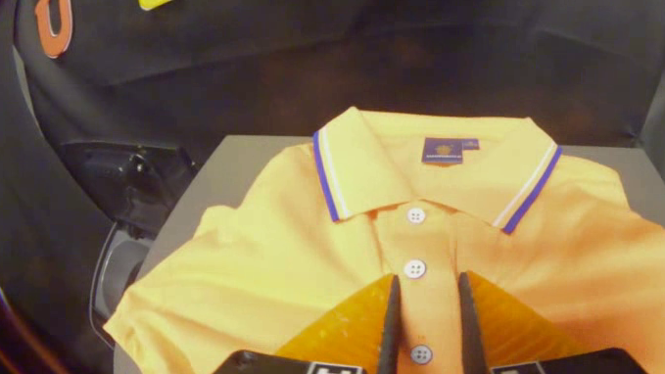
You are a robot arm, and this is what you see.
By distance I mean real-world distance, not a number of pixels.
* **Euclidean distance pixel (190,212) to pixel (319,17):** 41.2 centimeters
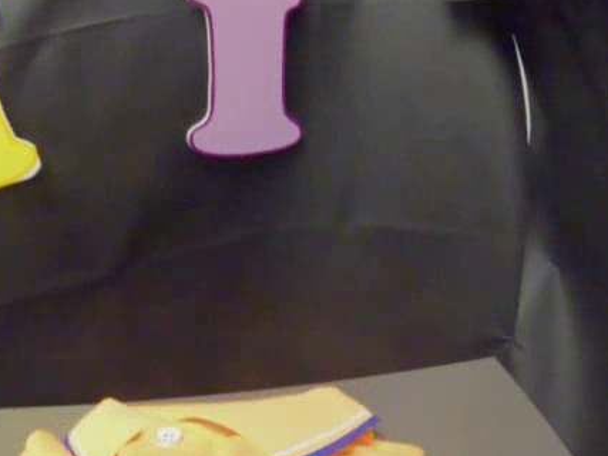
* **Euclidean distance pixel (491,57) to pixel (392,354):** 50.3 centimeters
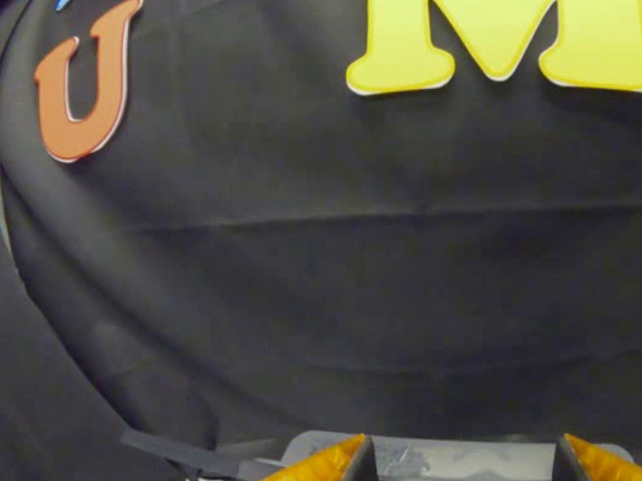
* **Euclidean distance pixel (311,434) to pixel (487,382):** 39.1 centimeters
